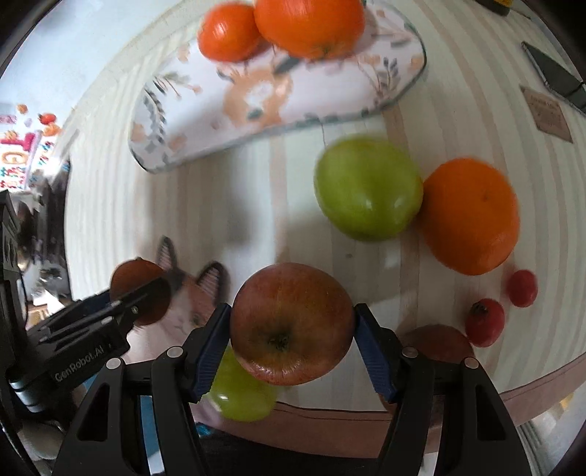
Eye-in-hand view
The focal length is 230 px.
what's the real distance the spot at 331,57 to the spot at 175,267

0.219 m

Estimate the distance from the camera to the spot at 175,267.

0.189 m

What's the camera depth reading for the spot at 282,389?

0.162 m

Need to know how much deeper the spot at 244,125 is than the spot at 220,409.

0.024 m

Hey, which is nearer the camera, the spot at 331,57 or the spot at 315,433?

The spot at 331,57

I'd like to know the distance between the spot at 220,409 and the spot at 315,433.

0.096 m

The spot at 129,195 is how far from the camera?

0.213 m

